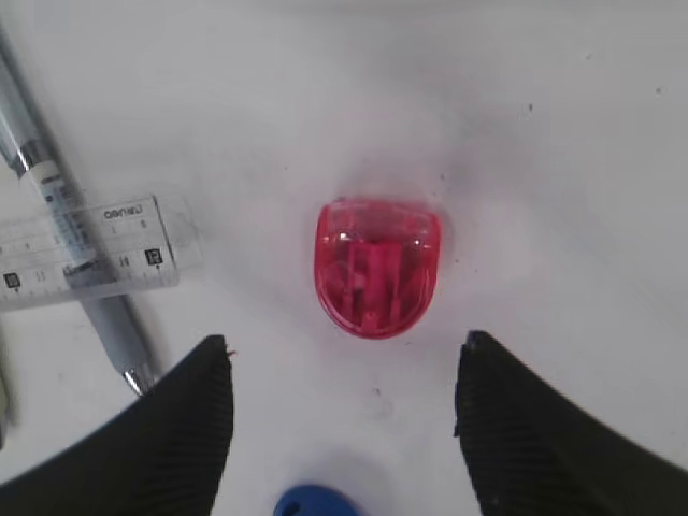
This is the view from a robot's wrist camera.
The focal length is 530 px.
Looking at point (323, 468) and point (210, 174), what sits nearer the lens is point (210, 174).
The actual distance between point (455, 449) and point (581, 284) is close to 7.5 cm.
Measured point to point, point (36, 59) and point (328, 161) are 9.5 cm apart.
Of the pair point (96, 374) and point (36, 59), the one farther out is point (96, 374).
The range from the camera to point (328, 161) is 16.3 cm.
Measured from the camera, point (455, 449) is 19.1 cm away.
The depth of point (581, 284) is 16.6 cm.
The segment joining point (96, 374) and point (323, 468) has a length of 9.2 cm.
